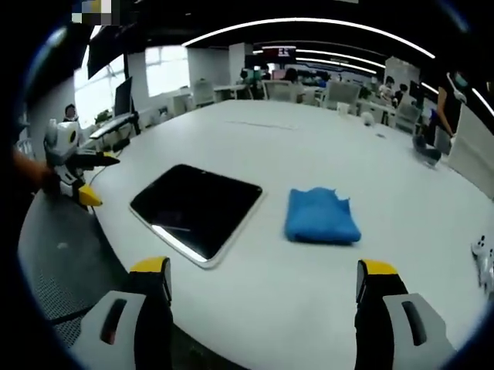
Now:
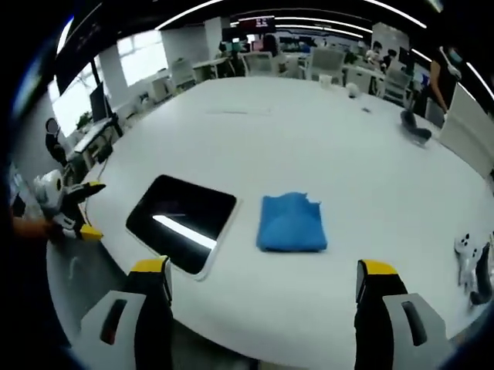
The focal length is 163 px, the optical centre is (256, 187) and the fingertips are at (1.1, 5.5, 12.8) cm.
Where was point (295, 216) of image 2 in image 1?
[325, 208]
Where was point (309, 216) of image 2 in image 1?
[339, 210]
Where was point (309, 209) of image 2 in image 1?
[338, 203]
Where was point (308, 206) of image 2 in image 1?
[337, 201]
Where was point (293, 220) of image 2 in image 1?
[323, 211]
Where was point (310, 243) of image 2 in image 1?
[343, 233]
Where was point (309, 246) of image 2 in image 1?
[341, 236]
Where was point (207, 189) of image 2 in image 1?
[230, 179]
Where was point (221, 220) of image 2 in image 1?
[243, 207]
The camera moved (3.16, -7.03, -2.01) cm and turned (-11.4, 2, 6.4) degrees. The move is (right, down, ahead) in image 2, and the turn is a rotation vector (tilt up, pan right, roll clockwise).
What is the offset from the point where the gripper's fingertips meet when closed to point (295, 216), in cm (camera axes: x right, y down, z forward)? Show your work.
Same point in image 1: (325, 208)
Lens distortion: small
Corrected for the turn = (325, 208) rotated by (11.4, -2, -6.4) degrees = (318, 168)
Disparity in y = 168 − 216 = -48 px
Pixels from centre = 168 − 187 = -19 px
Depth = (focal length × move down − pixels from centre × move ahead) / disparity = (163 × (-7.03) − (-19) × (-2.01)) / (-48) = (-1145.89 − 38.19) / (-48) = -1184.08 / (-48) = 24.7 cm
Right of the camera ≈ 6.2 cm
Down from the camera ≈ 4.5 cm
From the fingertips = (right, down, depth) − fingertips = (6.2, 4.5, 24.7) − (1.1, 5.5, 12.8) = (5.1, -1.0, 11.9) cm
Is that point where the fingertips would close? no
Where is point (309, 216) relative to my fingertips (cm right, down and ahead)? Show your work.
Same point in image 1: (339, 210)
Lens distortion: small
Corrected for the turn = (339, 210) rotated by (11.4, -2, -6.4) degrees = (332, 168)
Disparity in y = 168 − 216 = -48 px
Pixels from centre = 168 − 187 = -19 px
Depth = (focal length × move down − pixels from centre × move ahead) / disparity = (163 × (-7.03) − (-19) × (-2.01)) / (-48) = (-1145.89 − 38.19) / (-48) = -1184.08 / (-48) = 24.7 cm
Right of the camera ≈ 8.5 cm
Down from the camera ≈ 4.7 cm
From the fingertips = (right, down, depth) − fingertips = (8.5, 4.7, 24.7) − (1.1, 5.5, 12.8) = (7.4, -0.8, 11.9) cm
Is that point where the fingertips would close? no
